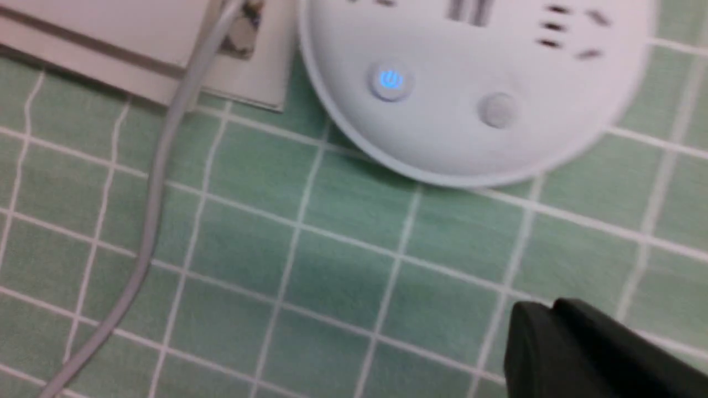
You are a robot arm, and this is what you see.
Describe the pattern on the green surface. It has a grid of pale lines crossing to form squares.
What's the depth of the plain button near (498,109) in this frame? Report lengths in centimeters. 19.0 cm.
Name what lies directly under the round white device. A green surface
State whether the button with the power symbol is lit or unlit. Lit
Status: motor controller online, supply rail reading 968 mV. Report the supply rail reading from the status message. The supply rail reading is 968 mV.
